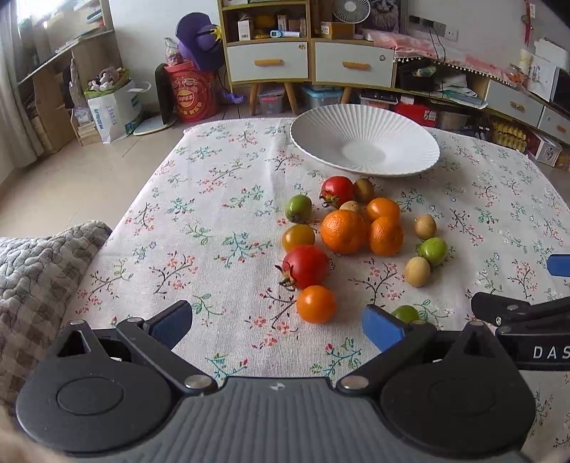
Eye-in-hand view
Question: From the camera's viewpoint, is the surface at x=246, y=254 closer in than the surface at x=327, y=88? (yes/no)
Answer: Yes

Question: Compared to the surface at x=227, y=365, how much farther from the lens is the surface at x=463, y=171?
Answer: 6.1 in

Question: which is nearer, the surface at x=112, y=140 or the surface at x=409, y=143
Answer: The surface at x=409, y=143

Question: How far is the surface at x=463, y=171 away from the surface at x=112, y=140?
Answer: 66.1 in

